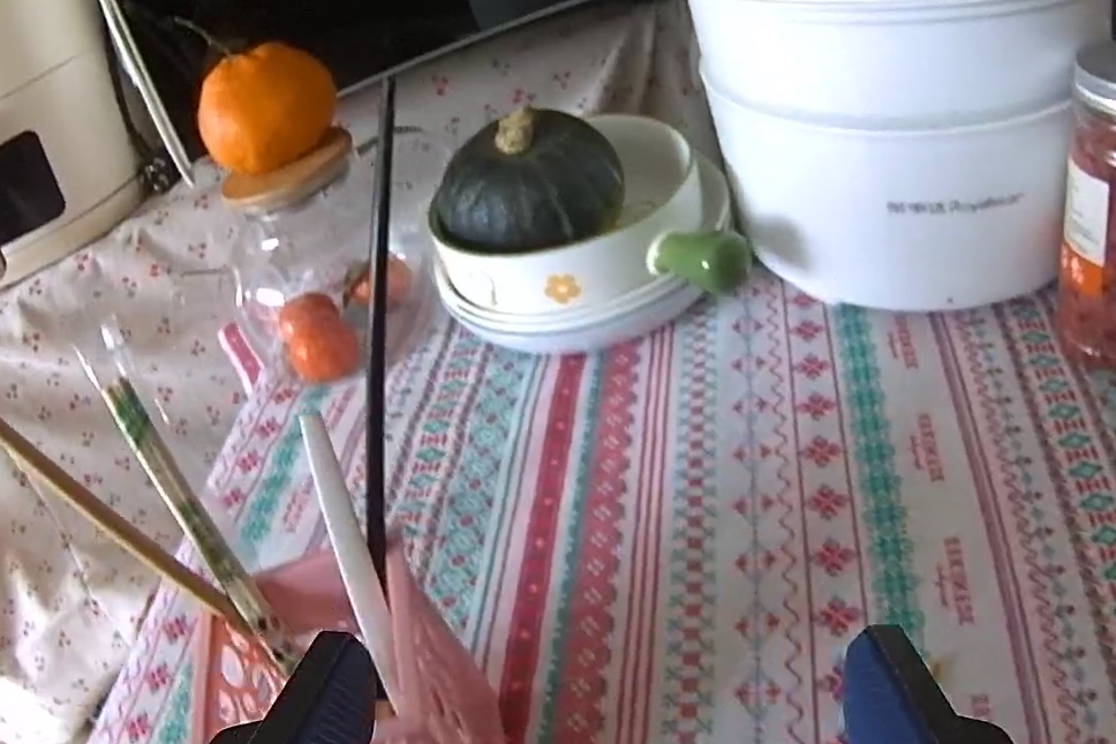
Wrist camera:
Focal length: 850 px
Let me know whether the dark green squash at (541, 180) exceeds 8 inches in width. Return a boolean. false
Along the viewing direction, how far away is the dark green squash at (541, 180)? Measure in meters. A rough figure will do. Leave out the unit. 0.43
